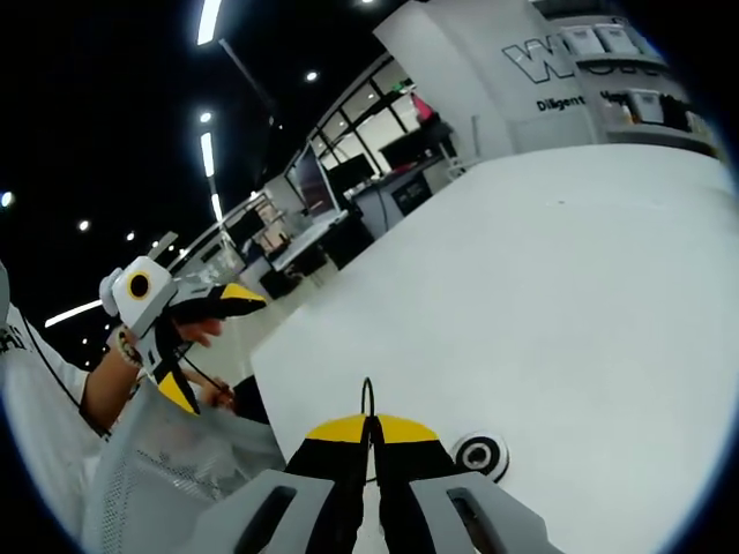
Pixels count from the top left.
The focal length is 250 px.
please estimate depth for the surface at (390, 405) roughly 22 cm
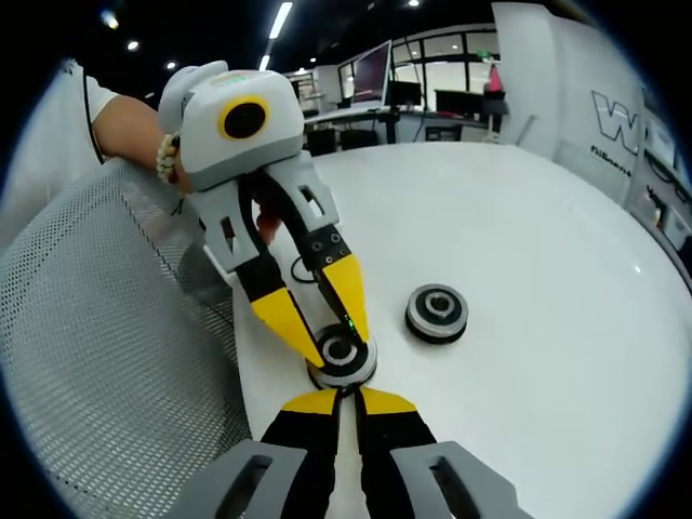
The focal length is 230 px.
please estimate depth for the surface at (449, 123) roughly 162 cm
